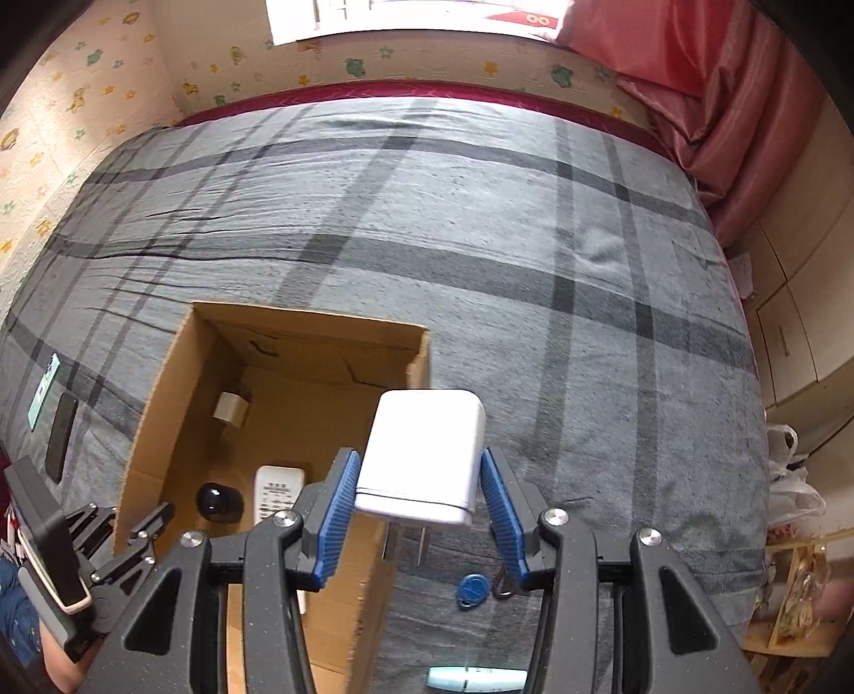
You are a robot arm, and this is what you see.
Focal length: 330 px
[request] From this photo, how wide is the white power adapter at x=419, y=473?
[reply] 0.041 meters
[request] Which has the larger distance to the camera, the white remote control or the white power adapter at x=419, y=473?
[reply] The white remote control
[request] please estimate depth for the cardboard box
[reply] 0.306 meters
